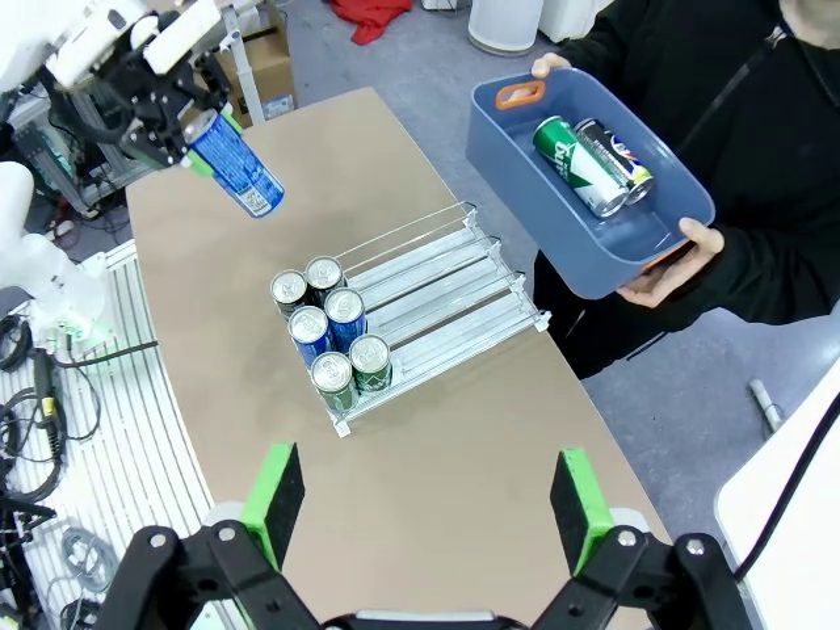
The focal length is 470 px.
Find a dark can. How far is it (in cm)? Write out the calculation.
Pixel: (369, 351)
Edges: (353, 366), (390, 360)
Size in the image = √((390 − 353)² + (366 − 360)²) = 37 px
True size ≈ 4.6 cm
Depth = focal length × true size ÷ size in the image = 470 × 4.6 ÷ 37 = 58.4 cm
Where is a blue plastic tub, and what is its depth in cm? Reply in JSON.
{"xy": [599, 255], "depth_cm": 43.3}
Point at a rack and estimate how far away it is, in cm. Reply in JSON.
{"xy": [441, 294], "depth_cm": 77.8}
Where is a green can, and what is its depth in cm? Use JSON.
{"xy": [579, 167], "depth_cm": 50.5}
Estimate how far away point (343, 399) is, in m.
0.613
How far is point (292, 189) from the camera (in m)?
0.857
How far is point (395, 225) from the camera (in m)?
0.832
